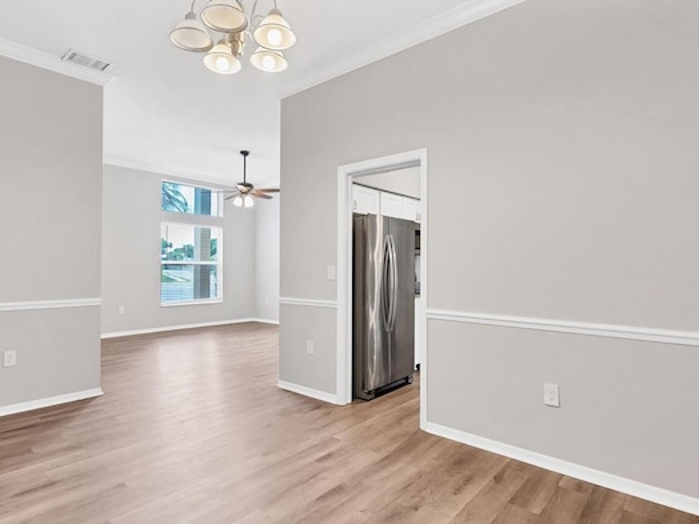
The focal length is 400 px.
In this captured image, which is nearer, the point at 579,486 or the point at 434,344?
the point at 579,486

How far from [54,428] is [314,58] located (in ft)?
11.9

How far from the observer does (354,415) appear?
11.1 feet

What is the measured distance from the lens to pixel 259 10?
282 centimetres

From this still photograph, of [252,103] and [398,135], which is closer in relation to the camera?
[398,135]

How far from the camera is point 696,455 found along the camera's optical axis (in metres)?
2.13

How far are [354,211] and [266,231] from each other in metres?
5.33

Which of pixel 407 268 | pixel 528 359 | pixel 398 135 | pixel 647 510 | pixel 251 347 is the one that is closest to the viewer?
pixel 647 510

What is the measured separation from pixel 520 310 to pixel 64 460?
9.99 ft

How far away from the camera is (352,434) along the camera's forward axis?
2.99m

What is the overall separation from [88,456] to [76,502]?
563mm

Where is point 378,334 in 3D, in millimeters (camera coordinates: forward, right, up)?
(3903, 268, -692)

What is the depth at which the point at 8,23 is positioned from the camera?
9.56ft

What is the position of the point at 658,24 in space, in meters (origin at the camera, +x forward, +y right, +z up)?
(2.25, 1.63, 1.26)

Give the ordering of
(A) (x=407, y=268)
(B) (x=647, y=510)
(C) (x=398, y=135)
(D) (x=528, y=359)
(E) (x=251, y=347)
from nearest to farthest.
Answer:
(B) (x=647, y=510)
(D) (x=528, y=359)
(C) (x=398, y=135)
(A) (x=407, y=268)
(E) (x=251, y=347)

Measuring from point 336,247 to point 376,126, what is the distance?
43.3 inches

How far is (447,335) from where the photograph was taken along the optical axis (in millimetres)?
3002

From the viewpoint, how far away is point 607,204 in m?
2.39

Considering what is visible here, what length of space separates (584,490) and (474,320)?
1.11m

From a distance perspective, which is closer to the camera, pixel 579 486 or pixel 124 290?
pixel 579 486

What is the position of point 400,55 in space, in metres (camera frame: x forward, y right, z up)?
(3.27, 0.40, 1.65)

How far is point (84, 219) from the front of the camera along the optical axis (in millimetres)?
3690

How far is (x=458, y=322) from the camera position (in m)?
2.95
